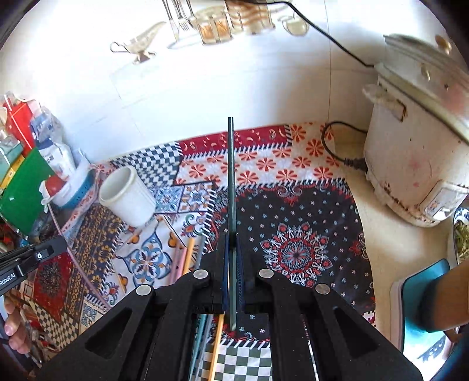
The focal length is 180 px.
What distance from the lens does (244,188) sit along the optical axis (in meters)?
0.328

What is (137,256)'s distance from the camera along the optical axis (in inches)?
10.96

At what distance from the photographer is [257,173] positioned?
0.343m

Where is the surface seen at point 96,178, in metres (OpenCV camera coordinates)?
(-0.377, -0.034, 0.391)

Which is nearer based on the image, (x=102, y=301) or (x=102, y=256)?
(x=102, y=301)

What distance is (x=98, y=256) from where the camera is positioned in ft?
0.951

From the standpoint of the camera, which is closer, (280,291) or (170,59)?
(280,291)

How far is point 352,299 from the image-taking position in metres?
0.171

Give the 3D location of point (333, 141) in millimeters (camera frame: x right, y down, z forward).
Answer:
(212, -105, 334)

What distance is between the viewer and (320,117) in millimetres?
331

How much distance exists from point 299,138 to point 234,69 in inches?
7.41

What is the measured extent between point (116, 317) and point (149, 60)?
381mm

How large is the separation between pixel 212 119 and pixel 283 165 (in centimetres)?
17.5

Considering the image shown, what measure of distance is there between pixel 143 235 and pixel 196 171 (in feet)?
0.567

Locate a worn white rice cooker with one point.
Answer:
(416,164)

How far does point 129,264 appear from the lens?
0.270 m

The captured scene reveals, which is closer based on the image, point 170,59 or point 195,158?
point 170,59

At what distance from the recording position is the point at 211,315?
19.9 cm
